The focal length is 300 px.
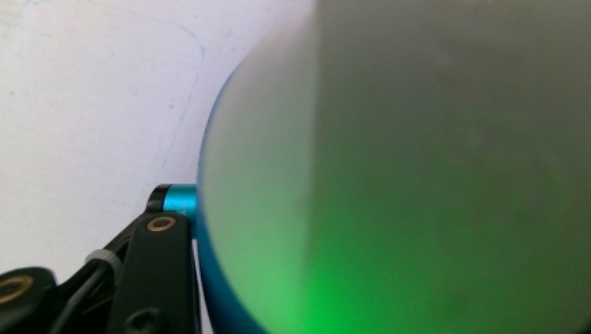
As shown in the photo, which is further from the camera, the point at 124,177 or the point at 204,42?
the point at 204,42

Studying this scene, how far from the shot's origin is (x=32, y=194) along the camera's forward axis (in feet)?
0.84

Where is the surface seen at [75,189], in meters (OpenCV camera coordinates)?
(-0.187, 0.021, 0.257)

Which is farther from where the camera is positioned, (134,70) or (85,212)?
(134,70)

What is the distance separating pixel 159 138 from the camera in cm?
26.5

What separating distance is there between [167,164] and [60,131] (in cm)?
10.1

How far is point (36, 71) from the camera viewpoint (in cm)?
27.3

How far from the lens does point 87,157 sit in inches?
10.29

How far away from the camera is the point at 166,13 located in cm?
28.5

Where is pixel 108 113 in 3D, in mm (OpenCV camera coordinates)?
(-166, -47, 268)

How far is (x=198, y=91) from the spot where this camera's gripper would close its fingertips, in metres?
0.20

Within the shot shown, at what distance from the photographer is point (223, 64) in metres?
0.28

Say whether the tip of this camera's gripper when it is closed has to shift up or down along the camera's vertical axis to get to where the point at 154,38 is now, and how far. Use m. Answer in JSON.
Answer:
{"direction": "up", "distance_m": 0.127}

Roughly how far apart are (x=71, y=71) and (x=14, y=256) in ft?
0.54

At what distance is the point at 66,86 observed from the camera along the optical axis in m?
0.27

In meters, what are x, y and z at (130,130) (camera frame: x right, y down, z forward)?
(-0.145, -0.032, 0.266)

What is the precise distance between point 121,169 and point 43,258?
9.4cm

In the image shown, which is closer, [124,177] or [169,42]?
[124,177]

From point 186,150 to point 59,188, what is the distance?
0.367 ft

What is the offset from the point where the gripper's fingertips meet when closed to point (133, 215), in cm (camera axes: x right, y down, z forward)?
(-14.7, 3.5, 14.2)

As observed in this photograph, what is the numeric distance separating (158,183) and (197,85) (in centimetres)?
9.4

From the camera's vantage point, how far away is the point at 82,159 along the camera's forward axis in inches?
10.28

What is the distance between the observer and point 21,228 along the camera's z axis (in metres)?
0.25
